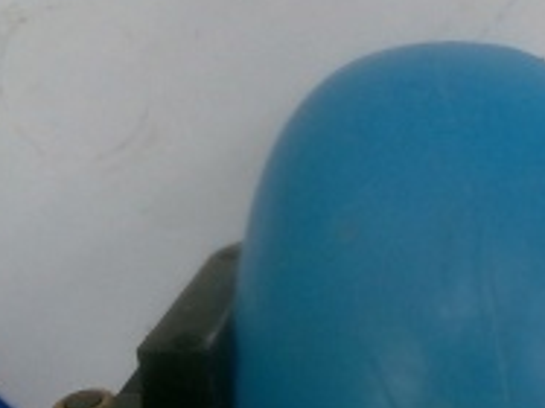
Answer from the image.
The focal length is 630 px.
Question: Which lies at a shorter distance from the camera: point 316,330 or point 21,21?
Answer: Point 316,330 is closest.

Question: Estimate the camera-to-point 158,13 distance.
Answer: It's about 22.3 centimetres away.

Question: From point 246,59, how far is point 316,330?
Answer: About 15.9 centimetres.

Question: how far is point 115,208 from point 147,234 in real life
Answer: The distance is about 1.4 centimetres.

